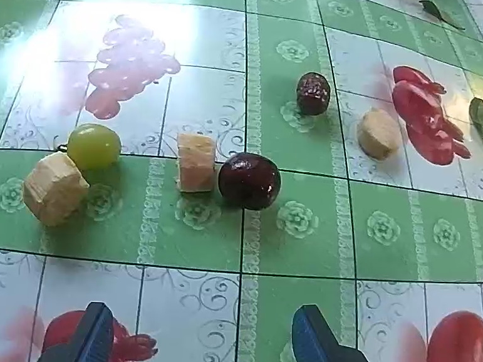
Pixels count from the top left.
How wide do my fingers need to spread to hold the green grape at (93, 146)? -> Looks like 2.7 cm.
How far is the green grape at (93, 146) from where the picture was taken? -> 18.2 cm.
